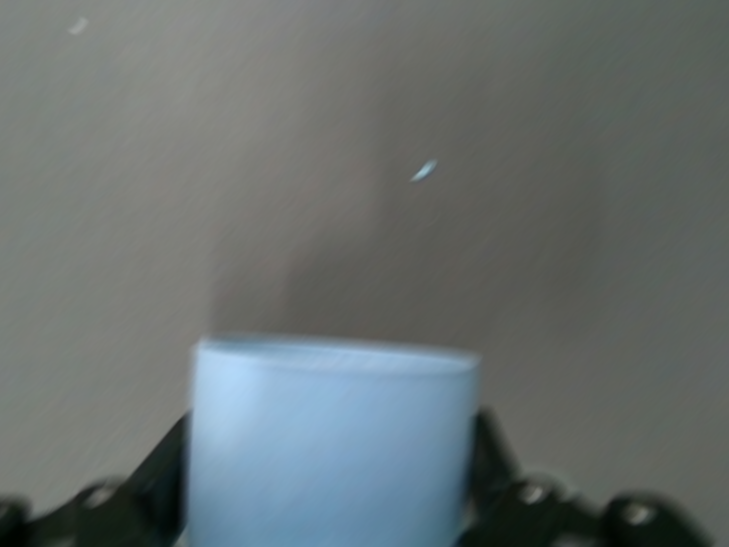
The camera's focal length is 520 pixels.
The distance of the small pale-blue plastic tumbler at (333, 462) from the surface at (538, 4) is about 216 millimeters.
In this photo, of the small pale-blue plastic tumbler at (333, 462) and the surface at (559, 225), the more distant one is the surface at (559, 225).
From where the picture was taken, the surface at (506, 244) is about 216 millimeters away.
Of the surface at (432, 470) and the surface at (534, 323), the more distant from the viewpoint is the surface at (534, 323).
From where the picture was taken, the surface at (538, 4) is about 226 millimeters away.
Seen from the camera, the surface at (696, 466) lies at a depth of 218 millimeters.
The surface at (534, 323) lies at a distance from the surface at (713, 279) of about 85 millimeters.
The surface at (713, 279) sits 225 millimeters from the camera.
